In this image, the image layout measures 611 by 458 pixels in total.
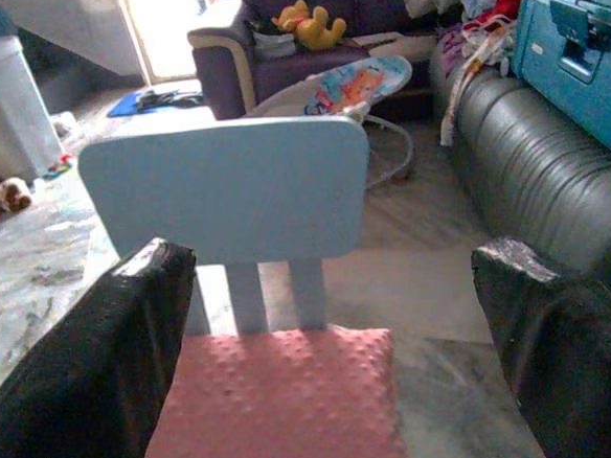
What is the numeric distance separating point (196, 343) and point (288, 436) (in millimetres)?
194

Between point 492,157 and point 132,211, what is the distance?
2.598ft

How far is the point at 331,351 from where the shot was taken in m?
0.554

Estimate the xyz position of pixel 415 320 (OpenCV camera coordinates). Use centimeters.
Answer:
(26.6, 22.0, 102.9)

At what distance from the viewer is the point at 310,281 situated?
58.0cm

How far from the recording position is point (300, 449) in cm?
45.8

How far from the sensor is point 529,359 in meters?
0.081

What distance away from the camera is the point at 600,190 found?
2.143 feet

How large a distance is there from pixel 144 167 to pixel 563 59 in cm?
78.6

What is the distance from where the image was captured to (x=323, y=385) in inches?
20.12

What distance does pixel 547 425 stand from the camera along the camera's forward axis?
77 millimetres

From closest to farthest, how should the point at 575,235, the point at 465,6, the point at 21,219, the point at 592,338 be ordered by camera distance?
the point at 592,338 → the point at 575,235 → the point at 465,6 → the point at 21,219

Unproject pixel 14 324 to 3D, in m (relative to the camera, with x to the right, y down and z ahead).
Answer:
(-0.797, 0.262, 1.170)

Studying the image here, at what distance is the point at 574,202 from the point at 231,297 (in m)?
0.563

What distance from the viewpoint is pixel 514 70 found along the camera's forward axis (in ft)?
3.379

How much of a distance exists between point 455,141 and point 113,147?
1.015 m

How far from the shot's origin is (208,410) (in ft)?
1.645

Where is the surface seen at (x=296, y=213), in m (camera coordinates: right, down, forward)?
(-0.010, -0.019, 0.533)

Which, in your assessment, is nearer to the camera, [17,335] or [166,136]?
[166,136]

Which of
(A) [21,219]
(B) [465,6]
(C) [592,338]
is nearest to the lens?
(C) [592,338]

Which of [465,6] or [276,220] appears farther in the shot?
[465,6]

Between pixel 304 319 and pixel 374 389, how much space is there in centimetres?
13.8

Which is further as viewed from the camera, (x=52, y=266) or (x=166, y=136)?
(x=52, y=266)
